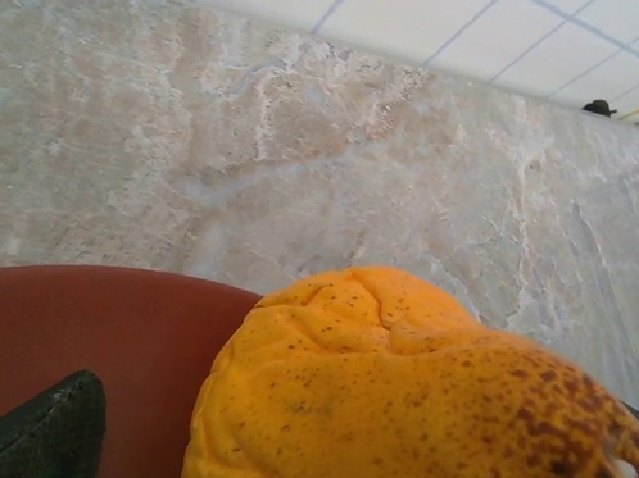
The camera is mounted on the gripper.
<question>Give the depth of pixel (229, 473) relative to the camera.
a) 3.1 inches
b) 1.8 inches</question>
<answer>a) 3.1 inches</answer>
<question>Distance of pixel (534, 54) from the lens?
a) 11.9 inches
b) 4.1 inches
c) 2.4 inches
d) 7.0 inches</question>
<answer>a) 11.9 inches</answer>
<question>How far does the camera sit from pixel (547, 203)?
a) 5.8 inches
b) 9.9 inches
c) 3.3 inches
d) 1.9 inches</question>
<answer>b) 9.9 inches</answer>
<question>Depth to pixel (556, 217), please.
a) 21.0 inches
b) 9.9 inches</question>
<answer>b) 9.9 inches</answer>
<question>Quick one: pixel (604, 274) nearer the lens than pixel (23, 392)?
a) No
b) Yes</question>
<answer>a) No</answer>
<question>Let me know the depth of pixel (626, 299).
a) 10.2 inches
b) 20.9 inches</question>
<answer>a) 10.2 inches</answer>
